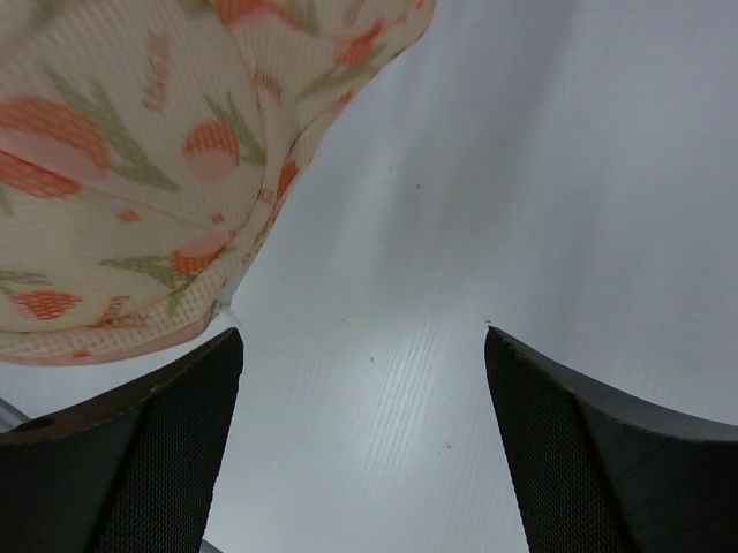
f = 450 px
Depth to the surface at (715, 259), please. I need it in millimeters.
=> The surface at (715, 259) sits about 260 millimeters away.
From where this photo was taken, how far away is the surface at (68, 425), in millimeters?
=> Around 74 millimeters.
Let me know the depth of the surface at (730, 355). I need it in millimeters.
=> It's 253 millimeters away.
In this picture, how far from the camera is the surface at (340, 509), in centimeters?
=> It's roughly 34.3 centimeters from the lens.
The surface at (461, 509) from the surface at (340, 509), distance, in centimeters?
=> Estimated: 9.5 centimeters.
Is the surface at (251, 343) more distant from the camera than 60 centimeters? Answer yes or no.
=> No
